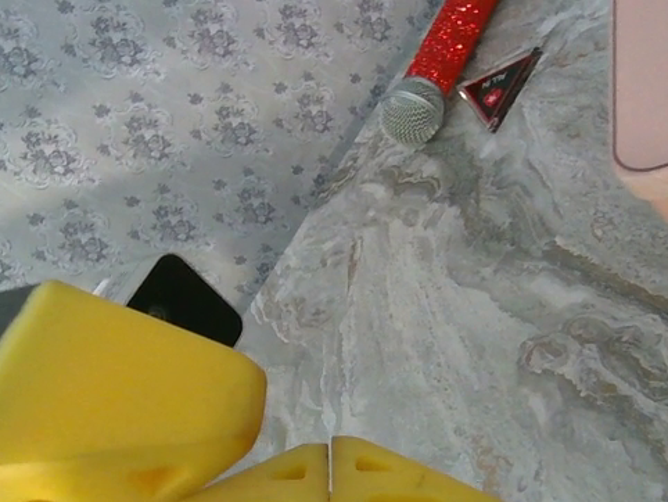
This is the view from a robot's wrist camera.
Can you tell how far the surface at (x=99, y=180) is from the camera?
0.503 m
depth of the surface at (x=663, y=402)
0.234 m
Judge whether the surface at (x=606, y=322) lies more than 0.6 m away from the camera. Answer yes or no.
no
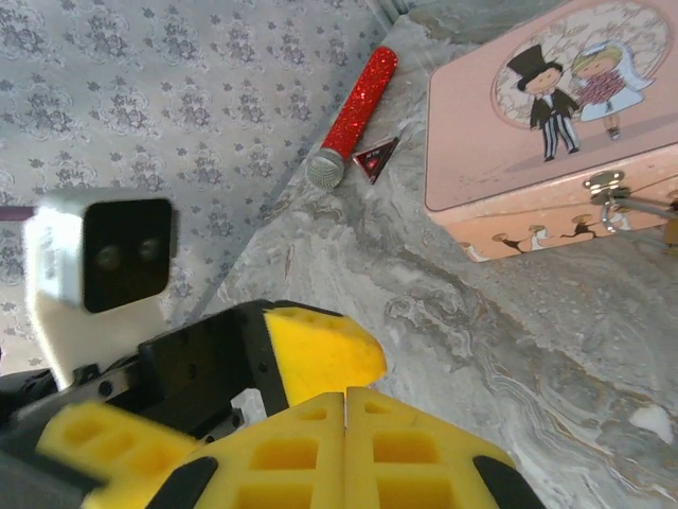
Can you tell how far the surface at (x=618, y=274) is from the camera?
0.298 m
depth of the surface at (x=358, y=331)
0.189 m
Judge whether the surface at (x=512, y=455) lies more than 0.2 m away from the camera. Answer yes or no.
yes
